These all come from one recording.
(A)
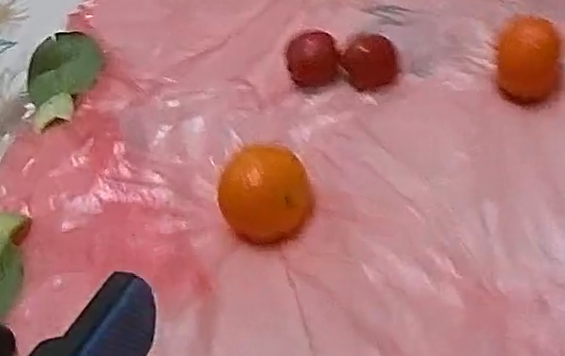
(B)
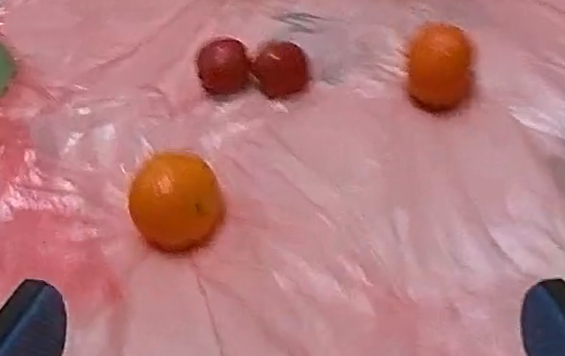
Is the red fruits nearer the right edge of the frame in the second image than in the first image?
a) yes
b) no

b

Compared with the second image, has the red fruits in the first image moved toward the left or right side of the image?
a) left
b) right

b

